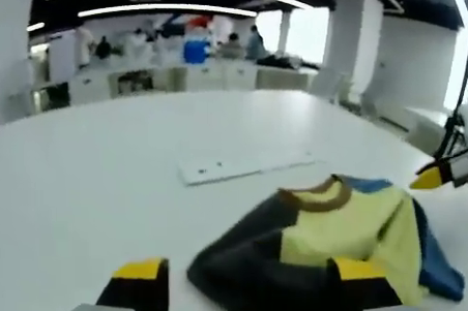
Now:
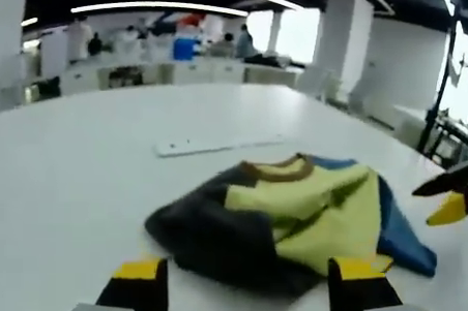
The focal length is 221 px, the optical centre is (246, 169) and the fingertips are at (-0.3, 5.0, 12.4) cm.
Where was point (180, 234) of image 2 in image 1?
[230, 287]
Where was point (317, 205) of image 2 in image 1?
[361, 239]
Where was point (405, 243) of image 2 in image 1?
[438, 269]
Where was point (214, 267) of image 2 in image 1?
out of view
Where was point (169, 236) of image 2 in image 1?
[214, 287]
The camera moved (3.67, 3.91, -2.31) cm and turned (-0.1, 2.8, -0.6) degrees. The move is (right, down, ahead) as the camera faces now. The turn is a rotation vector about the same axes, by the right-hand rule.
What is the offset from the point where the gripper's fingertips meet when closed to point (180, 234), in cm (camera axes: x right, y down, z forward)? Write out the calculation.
In image 1: (230, 287)
Lens distortion: too large to triangulate
Estimated depth ≈ 18.4 cm
Right of the camera ≈ -5.9 cm
Down from the camera ≈ 5.7 cm
From the fingertips = (right, down, depth) − fingertips = (-5.9, 5.7, 18.4) − (-0.3, 5.0, 12.4) = (-5.6, 0.7, 6.0) cm
Between the fingers? no
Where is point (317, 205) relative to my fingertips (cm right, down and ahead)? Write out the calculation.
In image 1: (361, 239)
Lens distortion: too large to triangulate
Estimated depth ≈ 20.1 cm
Right of the camera ≈ 6.7 cm
Down from the camera ≈ 3.4 cm
From the fingertips = (right, down, depth) − fingertips = (6.7, 3.4, 20.1) − (-0.3, 5.0, 12.4) = (7.0, -1.6, 7.7) cm
Between the fingers? no
